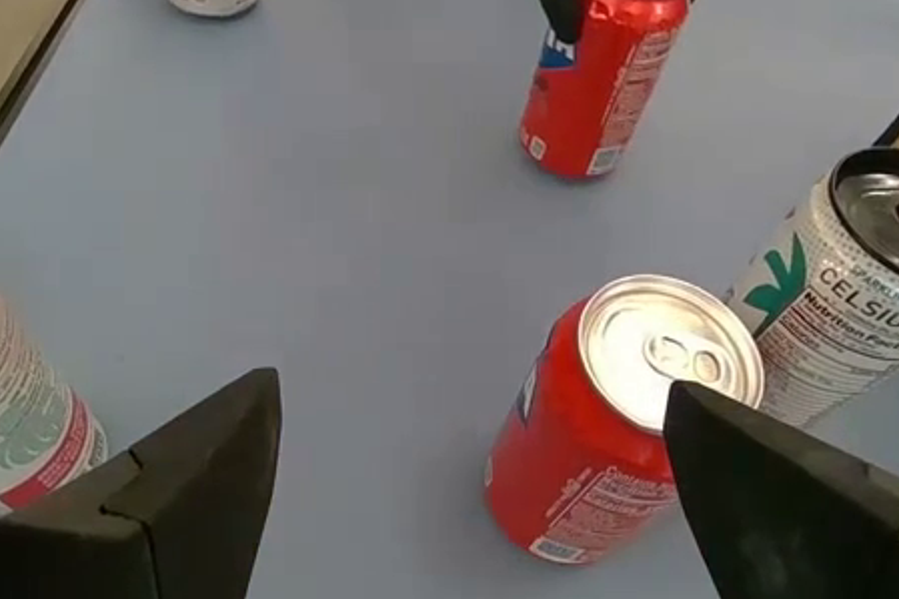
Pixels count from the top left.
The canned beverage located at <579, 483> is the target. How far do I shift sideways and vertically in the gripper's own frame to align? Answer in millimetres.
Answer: Right 38 millimetres and down 67 millimetres.
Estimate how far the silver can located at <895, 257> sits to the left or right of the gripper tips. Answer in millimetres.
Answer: Right 116 millimetres.
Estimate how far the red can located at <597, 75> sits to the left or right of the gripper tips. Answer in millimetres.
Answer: Right 79 millimetres.
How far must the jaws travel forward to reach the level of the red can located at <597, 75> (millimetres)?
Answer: 251 millimetres.
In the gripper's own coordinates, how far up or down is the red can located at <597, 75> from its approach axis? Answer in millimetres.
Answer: Up 46 millimetres.
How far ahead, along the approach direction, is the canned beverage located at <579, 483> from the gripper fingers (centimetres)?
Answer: 7.0 centimetres.
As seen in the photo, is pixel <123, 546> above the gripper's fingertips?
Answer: No.
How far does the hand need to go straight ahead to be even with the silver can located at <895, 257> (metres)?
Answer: 0.069 metres.
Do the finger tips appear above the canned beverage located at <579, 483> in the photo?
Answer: Yes.
